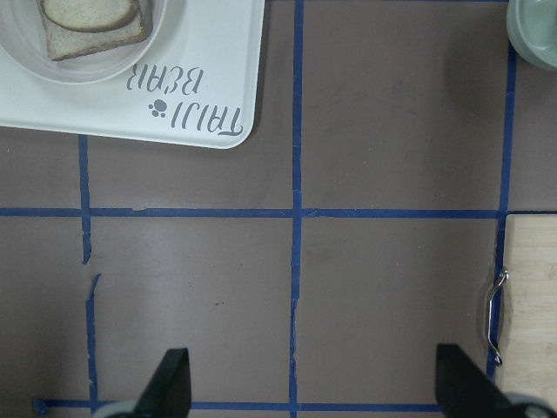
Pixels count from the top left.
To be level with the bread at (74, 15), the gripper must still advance 0.281 meters.
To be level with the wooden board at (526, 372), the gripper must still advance 0.299 meters.
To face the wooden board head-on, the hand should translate 0.278 meters to the right and 0.164 meters down.
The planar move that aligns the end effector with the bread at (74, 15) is 0.228 meters to the left and 0.236 meters up.
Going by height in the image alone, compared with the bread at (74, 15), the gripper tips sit lower.
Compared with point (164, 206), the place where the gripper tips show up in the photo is lower.
